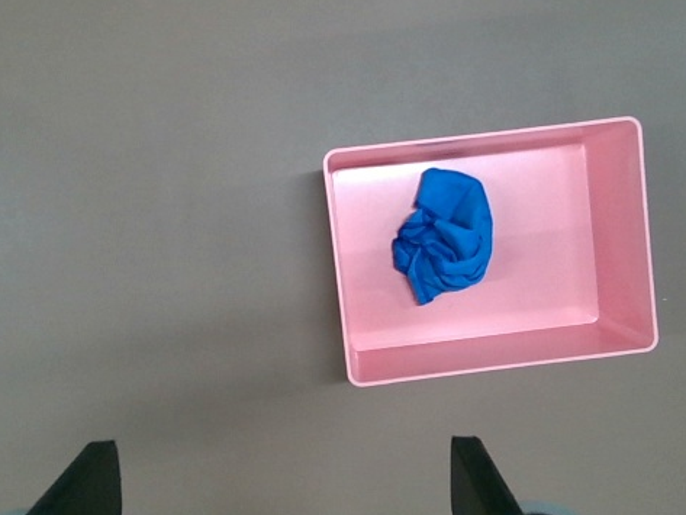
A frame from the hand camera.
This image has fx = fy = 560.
the surface at (84, 202) observed depth	0.64 m
the surface at (92, 50) → the surface at (118, 93) length	0.06 m
the surface at (535, 379) distance from lens	0.68 m
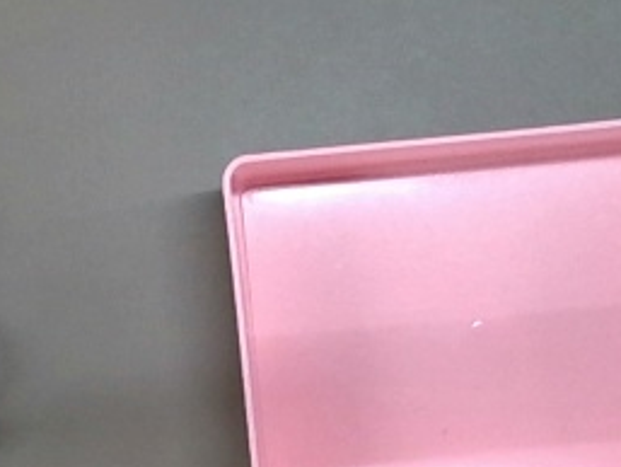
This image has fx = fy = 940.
the surface at (201, 218) observed depth	0.61 m
the surface at (1, 330) → the surface at (201, 218) length	0.15 m
the surface at (542, 151) distance from lens	0.61 m
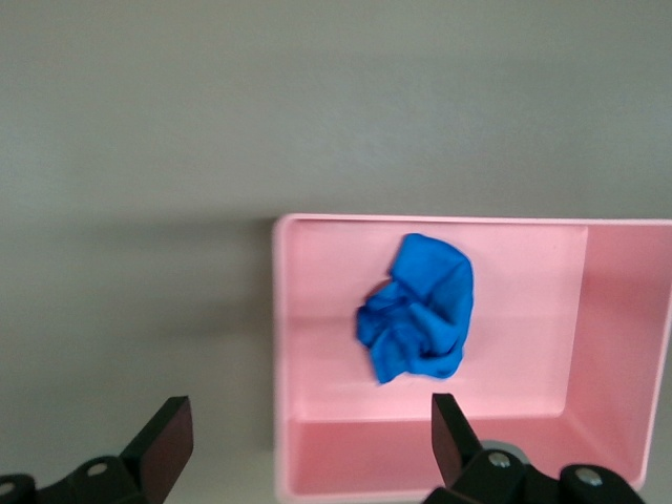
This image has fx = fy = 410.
the surface at (60, 447) observed depth	0.42 m
the surface at (51, 335) → the surface at (60, 447) length	0.12 m
the surface at (424, 384) distance from lens	0.43 m
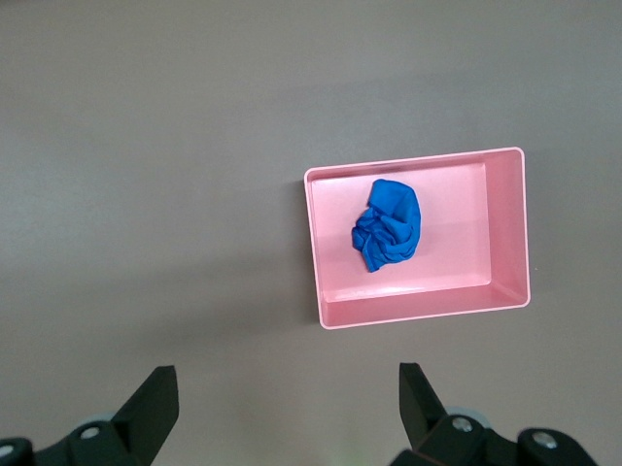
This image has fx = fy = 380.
the surface at (313, 429) observed depth	0.69 m
the surface at (251, 395) → the surface at (143, 314) length	0.24 m
the surface at (493, 170) distance from lens	0.61 m
